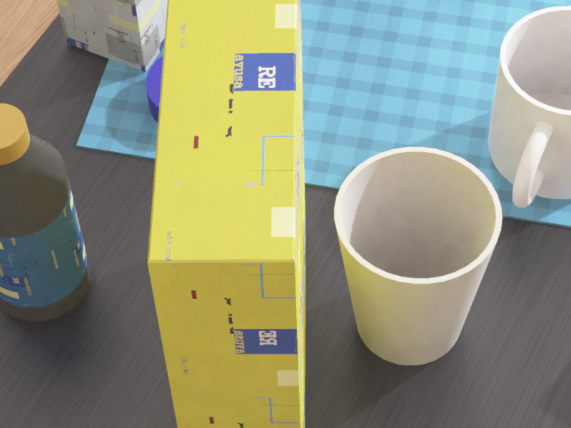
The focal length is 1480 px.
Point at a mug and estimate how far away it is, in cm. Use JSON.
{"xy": [531, 120], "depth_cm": 83.8}
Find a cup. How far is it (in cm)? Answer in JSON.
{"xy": [415, 238], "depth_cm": 83.0}
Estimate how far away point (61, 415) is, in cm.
81.3
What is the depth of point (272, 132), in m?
0.573
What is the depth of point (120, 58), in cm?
95.1
